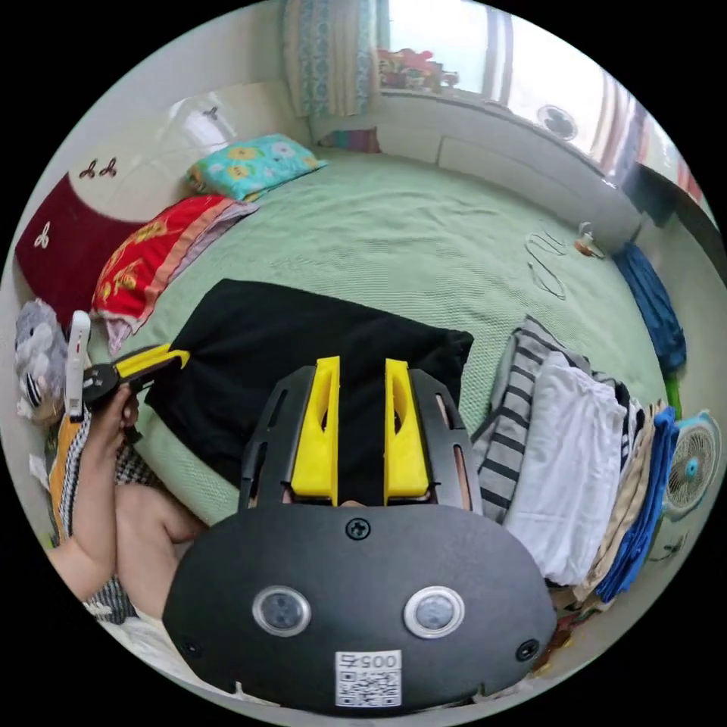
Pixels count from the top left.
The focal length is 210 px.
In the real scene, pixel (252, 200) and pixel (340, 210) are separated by thirty-six centimetres, point to point.
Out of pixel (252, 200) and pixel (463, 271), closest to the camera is pixel (463, 271).
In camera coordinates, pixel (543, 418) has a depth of nineteen centimetres.
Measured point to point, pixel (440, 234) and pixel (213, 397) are fifty-five centimetres apart.
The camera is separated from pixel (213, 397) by twenty-five centimetres.
